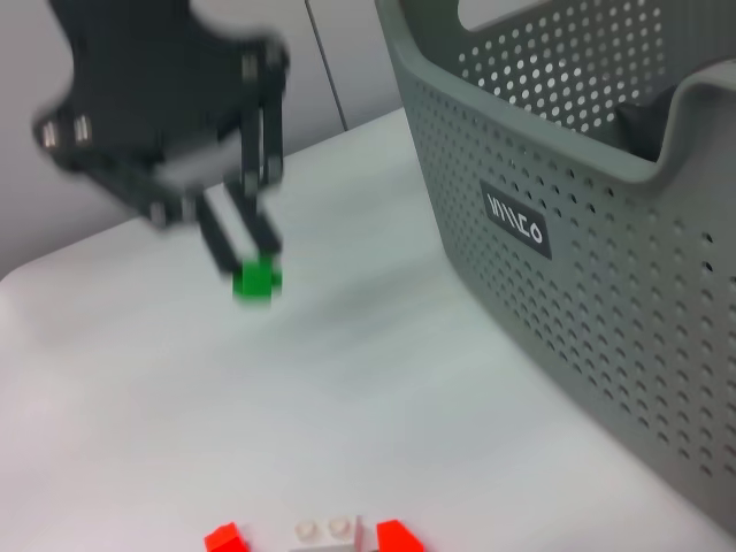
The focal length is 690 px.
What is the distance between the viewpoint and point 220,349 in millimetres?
467

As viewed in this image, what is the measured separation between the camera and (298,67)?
69.4cm

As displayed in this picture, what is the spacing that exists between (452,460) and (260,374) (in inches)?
5.82

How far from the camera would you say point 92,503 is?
0.385 meters

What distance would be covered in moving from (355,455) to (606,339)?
0.478 ft

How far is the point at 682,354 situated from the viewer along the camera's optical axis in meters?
0.235

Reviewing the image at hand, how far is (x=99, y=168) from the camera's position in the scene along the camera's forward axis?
30.0cm

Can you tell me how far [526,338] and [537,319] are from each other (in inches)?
1.17

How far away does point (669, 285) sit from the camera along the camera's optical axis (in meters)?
0.223

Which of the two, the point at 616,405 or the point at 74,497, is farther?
the point at 74,497

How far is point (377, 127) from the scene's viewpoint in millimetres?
698

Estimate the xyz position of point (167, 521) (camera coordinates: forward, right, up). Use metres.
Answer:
(0.358, -0.106, -0.123)

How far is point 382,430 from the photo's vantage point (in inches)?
14.40

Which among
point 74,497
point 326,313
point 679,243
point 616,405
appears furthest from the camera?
point 326,313

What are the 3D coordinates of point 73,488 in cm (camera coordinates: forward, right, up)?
(39.9, -17.1, -11.8)

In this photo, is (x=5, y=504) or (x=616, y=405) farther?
(x=5, y=504)

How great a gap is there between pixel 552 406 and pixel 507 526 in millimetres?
70

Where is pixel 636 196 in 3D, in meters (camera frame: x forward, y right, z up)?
(0.215, 0.080, 0.026)

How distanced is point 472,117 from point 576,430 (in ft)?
0.505

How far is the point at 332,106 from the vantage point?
724 millimetres

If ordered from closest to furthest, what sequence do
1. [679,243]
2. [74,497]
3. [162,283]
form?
[679,243] → [74,497] → [162,283]

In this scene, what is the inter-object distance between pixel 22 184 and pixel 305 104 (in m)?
0.282
